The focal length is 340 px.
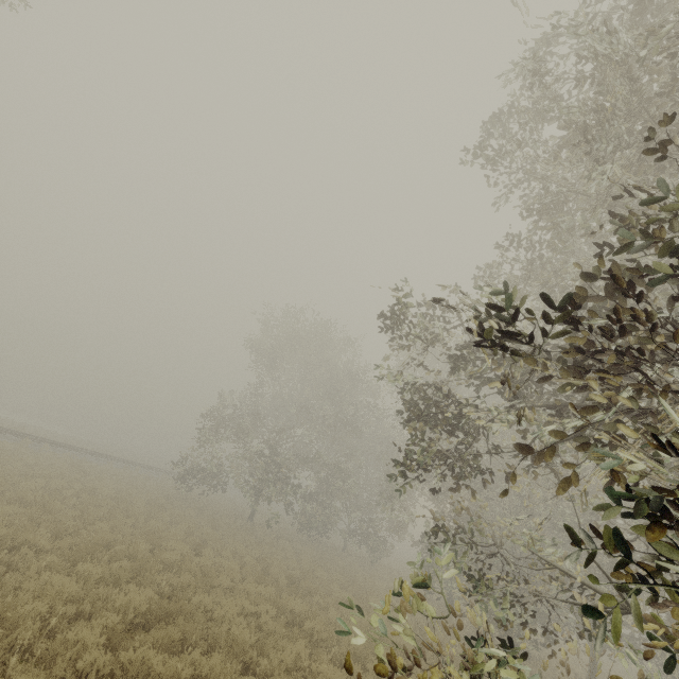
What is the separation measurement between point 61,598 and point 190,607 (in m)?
2.53

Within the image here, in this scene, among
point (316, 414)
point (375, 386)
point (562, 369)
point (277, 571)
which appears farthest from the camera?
point (375, 386)

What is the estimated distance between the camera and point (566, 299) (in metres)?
2.25

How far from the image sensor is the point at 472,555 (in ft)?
49.8

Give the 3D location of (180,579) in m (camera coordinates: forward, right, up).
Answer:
(9.22, -4.31, -6.53)

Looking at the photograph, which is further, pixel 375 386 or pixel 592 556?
pixel 375 386

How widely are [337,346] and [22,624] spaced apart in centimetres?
2366

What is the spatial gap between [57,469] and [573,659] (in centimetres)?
3082

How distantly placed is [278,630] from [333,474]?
52.1 feet

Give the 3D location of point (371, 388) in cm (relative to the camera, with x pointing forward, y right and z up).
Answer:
(2752, 262, -400)

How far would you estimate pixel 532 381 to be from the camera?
6.97 metres

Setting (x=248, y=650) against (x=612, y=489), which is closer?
(x=612, y=489)

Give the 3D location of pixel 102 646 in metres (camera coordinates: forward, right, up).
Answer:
(5.82, -4.07, -5.27)

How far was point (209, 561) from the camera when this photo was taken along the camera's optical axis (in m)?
11.6

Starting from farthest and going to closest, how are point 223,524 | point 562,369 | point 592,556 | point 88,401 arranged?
point 88,401, point 223,524, point 562,369, point 592,556

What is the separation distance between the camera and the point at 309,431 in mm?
23078

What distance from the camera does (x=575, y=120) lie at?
18.5ft

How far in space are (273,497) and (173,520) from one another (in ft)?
17.2

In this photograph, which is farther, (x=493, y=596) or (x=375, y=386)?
(x=375, y=386)

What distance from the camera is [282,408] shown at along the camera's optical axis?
101 ft

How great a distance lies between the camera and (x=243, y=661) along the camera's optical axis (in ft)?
23.6
